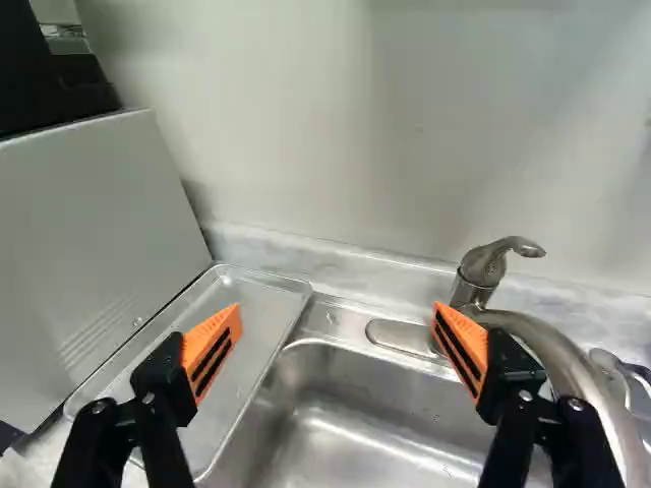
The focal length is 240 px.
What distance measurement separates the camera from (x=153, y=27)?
343 mm

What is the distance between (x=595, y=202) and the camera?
1.016ft

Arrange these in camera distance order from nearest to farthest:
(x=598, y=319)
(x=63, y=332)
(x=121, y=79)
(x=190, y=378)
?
(x=190, y=378)
(x=63, y=332)
(x=598, y=319)
(x=121, y=79)

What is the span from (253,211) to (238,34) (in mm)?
275

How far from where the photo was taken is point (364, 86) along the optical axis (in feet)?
1.026

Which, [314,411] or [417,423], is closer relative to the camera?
[417,423]

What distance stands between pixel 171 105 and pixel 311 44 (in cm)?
27.2

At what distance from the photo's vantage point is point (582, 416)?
0.304 feet

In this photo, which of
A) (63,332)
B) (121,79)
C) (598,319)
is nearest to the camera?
(63,332)

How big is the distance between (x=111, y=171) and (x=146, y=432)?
362 millimetres

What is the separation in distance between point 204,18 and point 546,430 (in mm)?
524

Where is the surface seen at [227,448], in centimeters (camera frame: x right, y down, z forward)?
(-13.5, 24.3, 29.7)

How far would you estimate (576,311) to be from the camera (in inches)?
14.71

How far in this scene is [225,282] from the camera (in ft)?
1.701

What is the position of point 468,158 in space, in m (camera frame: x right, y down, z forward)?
(0.179, -0.129, 0.325)

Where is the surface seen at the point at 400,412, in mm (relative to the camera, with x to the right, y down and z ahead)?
(114, 279, 424)

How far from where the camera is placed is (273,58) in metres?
0.324

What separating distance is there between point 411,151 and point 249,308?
0.387m

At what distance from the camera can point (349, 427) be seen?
1.513 feet

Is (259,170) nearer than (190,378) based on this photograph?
No

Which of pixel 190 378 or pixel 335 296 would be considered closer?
pixel 190 378

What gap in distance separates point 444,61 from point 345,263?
0.326 m

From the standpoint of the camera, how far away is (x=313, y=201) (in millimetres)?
437
